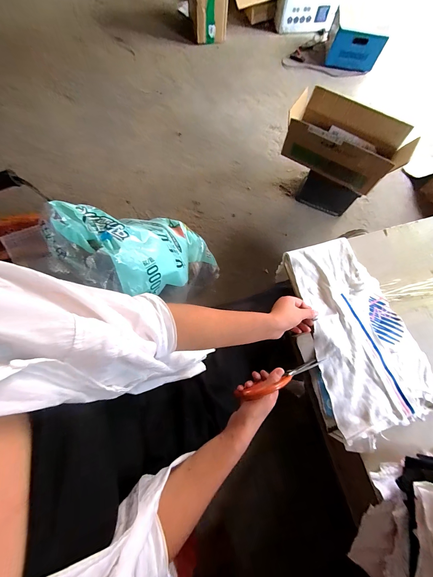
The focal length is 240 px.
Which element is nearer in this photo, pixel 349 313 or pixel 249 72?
pixel 349 313

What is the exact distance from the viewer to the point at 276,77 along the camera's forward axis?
4.288ft

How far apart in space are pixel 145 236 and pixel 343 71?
1521mm

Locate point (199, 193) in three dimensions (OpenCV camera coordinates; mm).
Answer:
(-80, -459, 1145)

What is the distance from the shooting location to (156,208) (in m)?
1.124

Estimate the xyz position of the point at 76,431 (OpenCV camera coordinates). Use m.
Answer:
(-0.219, 0.224, 0.371)

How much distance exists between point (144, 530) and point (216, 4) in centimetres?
192.2

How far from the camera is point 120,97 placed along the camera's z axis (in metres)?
1.338

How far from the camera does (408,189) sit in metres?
1.093

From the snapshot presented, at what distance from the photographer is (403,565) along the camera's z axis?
38.1 centimetres

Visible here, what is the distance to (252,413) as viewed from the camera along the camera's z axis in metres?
0.382

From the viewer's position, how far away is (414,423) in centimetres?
47.8

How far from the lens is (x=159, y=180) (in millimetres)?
1179

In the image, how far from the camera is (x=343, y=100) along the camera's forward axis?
2.740ft

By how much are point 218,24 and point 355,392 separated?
1846 millimetres

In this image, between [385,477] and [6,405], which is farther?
[385,477]

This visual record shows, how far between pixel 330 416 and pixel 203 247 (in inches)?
28.42

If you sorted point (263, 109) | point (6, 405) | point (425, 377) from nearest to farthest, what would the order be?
point (6, 405)
point (425, 377)
point (263, 109)

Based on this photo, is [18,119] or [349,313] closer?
[349,313]

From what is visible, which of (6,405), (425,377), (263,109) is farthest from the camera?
(263,109)

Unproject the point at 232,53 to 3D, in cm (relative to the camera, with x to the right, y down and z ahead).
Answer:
(8.8, -131.0, 132.5)

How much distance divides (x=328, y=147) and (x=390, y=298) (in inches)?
23.02

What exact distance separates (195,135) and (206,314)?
1159mm
